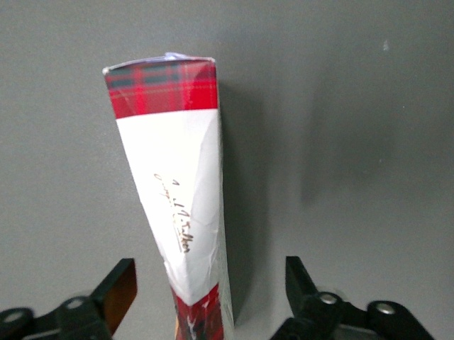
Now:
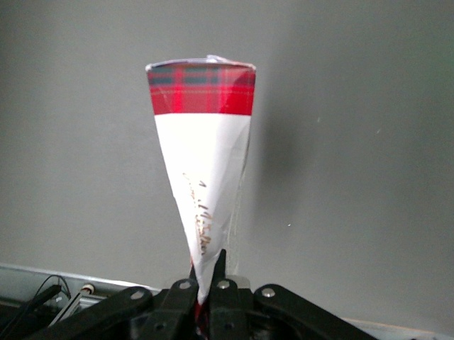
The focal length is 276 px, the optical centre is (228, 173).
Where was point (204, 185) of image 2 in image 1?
moved
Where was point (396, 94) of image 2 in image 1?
out of view
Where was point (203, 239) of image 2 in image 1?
moved
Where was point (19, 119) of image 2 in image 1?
out of view
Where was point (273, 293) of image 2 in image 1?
on the gripper
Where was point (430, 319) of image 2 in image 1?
out of view
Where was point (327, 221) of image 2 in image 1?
[416, 280]
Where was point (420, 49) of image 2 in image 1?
out of view
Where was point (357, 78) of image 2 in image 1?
out of view
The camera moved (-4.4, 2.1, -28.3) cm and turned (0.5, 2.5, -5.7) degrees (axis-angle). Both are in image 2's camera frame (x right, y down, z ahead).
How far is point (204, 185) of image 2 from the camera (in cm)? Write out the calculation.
Same point in image 1: it moved, so can't triangulate
Depth ≈ 12.5 cm
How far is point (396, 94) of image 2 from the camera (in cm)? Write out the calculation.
Same point in image 1: out of view, so can't triangulate
Depth ≈ 48.1 cm
